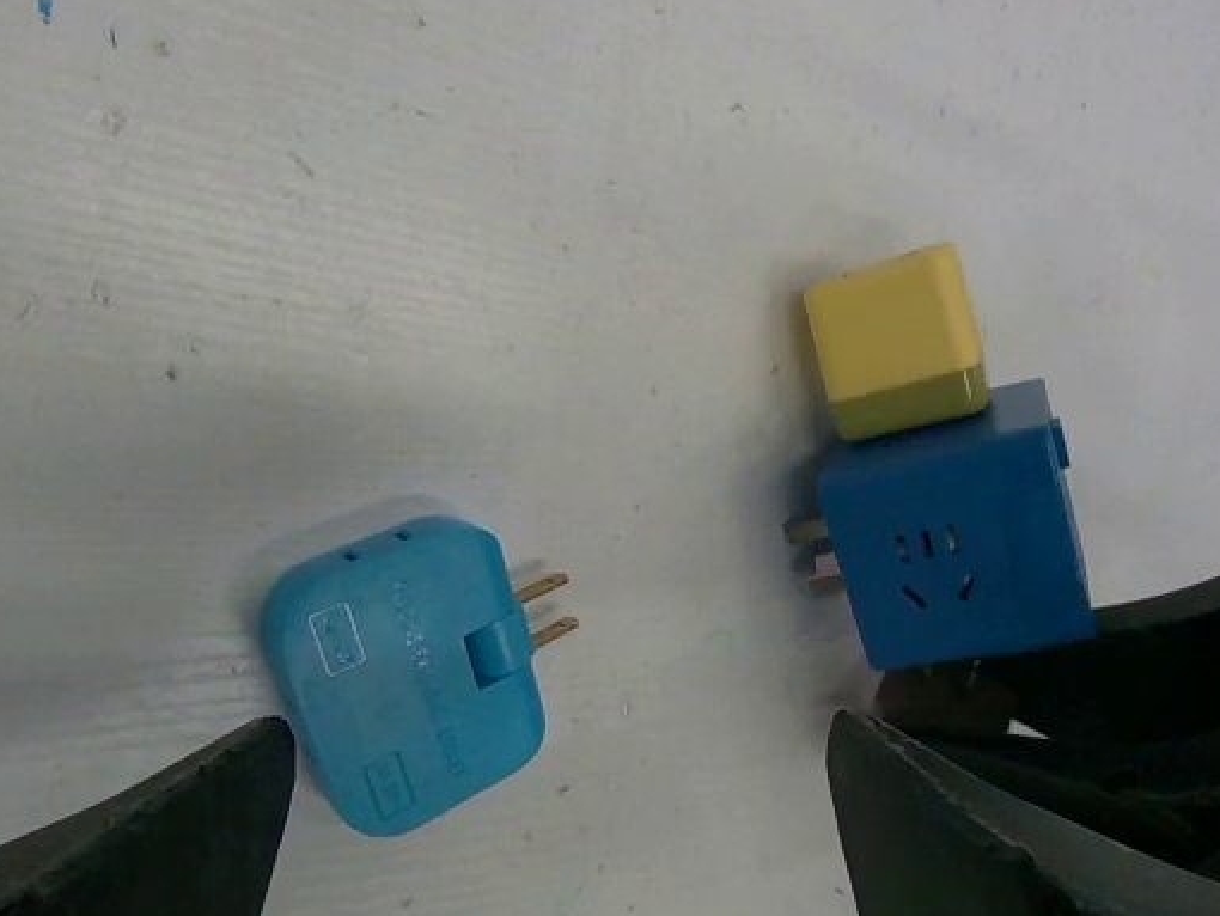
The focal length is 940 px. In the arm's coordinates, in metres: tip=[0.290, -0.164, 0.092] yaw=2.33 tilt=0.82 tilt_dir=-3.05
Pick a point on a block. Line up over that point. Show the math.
Block: pixel (893, 324)
Spot straight below the gripper: (400, 623)
Error right in the picture ~ 0.134 m
Error up in the picture ~ 0.066 m
Picture right, in the arm's axes = (cos(yaw), sin(yaw)) = (cos(2.33), sin(2.33)) = (-0.688, 0.725)
Picture up, in the arm's axes = (-sin(yaw), cos(yaw)) = (-0.725, -0.688)
Move = error right * picture right + error up * picture up = 0.134 * (-0.688, 0.725) + 0.066 * (-0.725, -0.688) = (-0.140, 0.052) m
Target = tip + move = (0.290, -0.164) + (-0.140, 0.052) = (0.150, -0.112) m
Distance to move = sqrt((-0.140)**2 + 0.052**2) = 0.149 m
Lined up already (within 0.02 m)? 0.149 >= 0.02, so no
